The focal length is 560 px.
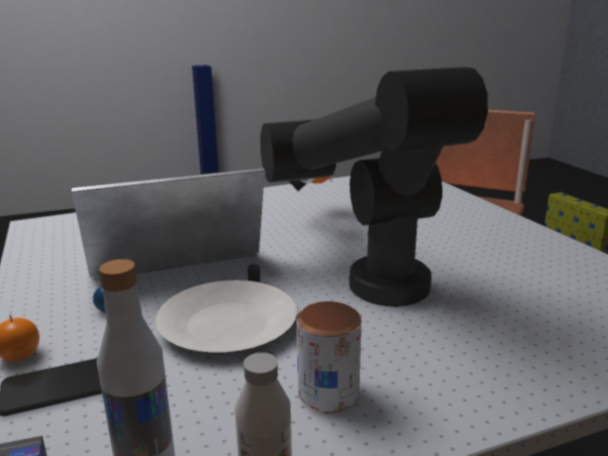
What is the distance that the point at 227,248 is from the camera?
1.029 metres

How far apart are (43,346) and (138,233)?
24.1cm

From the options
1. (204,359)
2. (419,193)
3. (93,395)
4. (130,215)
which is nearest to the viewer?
(93,395)

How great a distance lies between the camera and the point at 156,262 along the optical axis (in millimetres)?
997

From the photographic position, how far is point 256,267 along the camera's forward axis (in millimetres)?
939

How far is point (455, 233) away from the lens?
116.1cm

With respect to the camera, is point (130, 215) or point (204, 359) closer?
point (204, 359)

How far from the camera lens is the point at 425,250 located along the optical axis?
108.3 centimetres

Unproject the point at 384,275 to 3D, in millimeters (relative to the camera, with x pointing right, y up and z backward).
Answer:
(126, -76, -893)

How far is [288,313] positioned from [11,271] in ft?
1.794

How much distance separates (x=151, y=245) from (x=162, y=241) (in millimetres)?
21

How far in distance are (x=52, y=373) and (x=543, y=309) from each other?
0.709 metres

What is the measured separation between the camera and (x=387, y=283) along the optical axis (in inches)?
34.63

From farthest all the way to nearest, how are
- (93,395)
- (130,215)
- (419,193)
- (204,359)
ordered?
1. (130,215)
2. (419,193)
3. (204,359)
4. (93,395)

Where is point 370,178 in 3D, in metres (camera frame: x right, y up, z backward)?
(0.096, 0.072, -0.823)

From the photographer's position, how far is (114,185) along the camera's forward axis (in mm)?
868

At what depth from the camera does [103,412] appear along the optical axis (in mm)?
653

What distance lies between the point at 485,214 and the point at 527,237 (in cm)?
14.4

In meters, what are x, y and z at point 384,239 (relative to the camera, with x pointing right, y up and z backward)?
(0.123, -0.018, -0.872)

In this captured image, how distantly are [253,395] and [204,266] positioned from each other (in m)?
0.561

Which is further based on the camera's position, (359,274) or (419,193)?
(359,274)

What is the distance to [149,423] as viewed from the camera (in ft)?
1.706

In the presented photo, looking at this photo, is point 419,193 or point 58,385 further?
point 419,193
